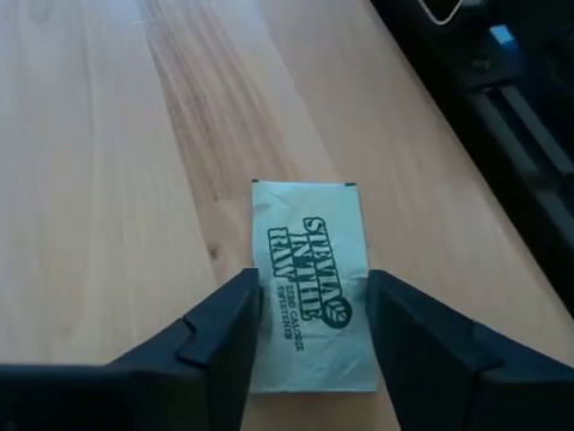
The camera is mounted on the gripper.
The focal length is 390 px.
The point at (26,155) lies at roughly 107 millimetres from the camera.
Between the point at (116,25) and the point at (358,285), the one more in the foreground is the point at (358,285).
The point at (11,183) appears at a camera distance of 102 millimetres.
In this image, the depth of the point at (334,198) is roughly 113 millimetres.
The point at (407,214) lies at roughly 115 millimetres from the camera.
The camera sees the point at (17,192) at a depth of 102 millimetres.
